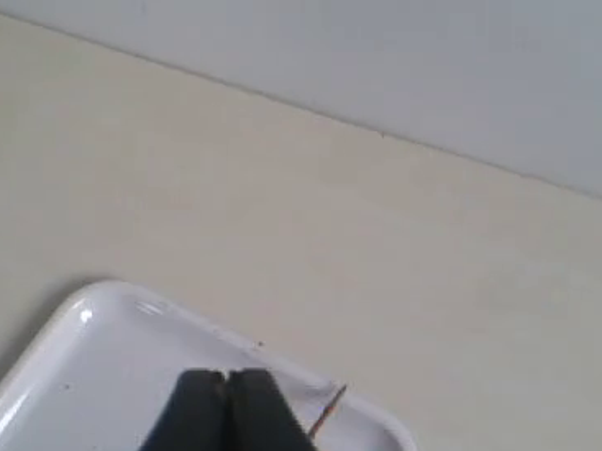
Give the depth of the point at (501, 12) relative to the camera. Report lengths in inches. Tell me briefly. Depth: 15.2 inches.
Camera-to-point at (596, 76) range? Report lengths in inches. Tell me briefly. Looks like 15.6 inches.
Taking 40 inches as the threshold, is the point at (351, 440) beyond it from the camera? No.
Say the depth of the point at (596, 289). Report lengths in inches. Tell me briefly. I'd say 17.0 inches.
